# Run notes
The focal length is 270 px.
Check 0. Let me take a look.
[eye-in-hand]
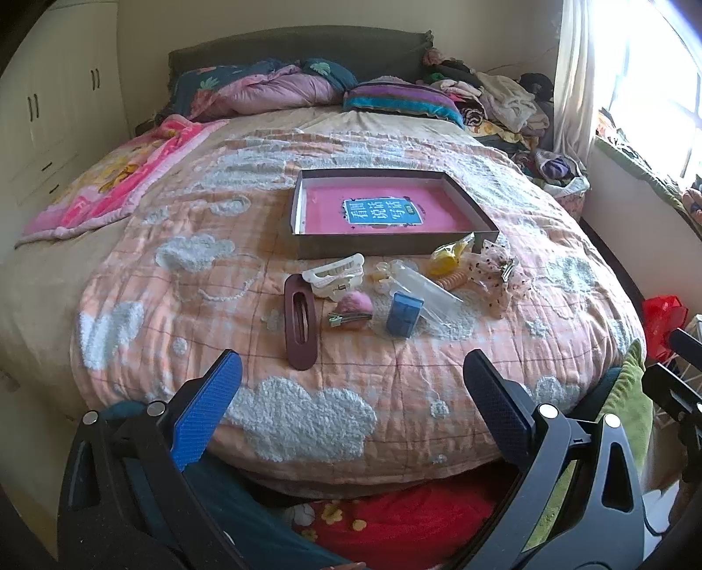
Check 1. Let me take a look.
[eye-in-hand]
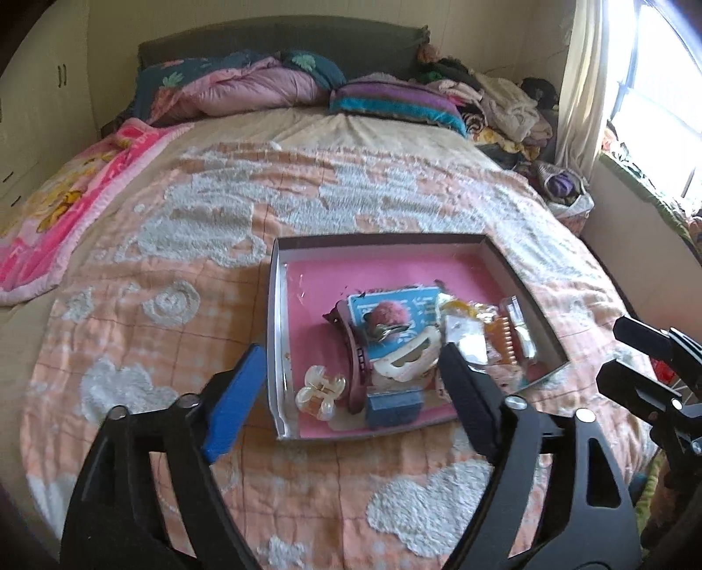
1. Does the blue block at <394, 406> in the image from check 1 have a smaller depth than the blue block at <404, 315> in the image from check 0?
yes
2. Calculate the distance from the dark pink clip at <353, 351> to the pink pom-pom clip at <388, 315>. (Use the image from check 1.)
4.7 centimetres
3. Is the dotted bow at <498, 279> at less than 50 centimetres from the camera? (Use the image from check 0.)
yes
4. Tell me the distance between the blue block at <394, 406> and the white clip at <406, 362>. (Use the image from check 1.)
4.6 centimetres
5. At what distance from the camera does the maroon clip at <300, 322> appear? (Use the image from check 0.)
27.7 centimetres
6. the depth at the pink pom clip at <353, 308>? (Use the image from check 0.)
27.3 centimetres
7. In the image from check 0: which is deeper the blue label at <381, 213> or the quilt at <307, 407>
the blue label
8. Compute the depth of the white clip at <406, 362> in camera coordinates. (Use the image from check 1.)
22.2 centimetres
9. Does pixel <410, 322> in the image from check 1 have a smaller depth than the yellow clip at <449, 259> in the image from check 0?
yes
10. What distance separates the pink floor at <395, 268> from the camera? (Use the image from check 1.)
34.1 centimetres
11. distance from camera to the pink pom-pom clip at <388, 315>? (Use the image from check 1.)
24.7 centimetres
